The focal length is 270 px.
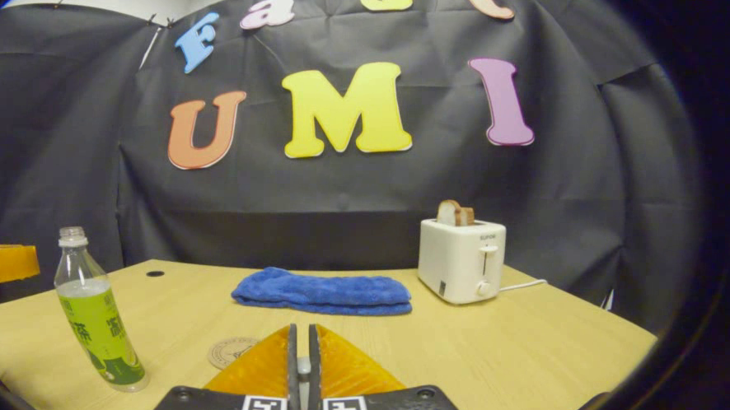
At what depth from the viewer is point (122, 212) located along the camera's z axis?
2.335 ft

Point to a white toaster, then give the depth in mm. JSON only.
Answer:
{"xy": [460, 259], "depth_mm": 442}

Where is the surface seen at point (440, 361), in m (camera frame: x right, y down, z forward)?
(0.110, 0.221, 0.274)

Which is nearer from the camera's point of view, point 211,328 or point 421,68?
point 211,328

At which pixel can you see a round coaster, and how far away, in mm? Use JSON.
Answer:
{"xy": [231, 352], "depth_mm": 276}

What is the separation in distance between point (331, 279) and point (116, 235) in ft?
2.980

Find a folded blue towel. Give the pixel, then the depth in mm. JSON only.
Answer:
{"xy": [320, 291], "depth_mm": 465}

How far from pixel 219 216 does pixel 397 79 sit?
71.1cm

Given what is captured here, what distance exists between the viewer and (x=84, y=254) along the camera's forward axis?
0.135m

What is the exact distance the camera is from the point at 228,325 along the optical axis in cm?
35.5

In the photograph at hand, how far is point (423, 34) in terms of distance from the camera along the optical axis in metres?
0.699

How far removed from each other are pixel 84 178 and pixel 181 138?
1.513 ft

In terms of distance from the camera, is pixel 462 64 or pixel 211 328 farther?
pixel 462 64

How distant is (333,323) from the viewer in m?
0.393

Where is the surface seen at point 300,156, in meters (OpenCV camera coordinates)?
(-0.177, -0.157, 0.711)

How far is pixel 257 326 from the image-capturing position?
0.366 metres

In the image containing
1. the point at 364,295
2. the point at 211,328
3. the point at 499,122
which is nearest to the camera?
the point at 211,328

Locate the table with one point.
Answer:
(517, 352)

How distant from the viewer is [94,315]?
0.118 meters

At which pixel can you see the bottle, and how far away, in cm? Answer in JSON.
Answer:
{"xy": [100, 314], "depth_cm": 12.5}

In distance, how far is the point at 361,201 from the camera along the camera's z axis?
686 mm

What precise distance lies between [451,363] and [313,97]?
78.8cm
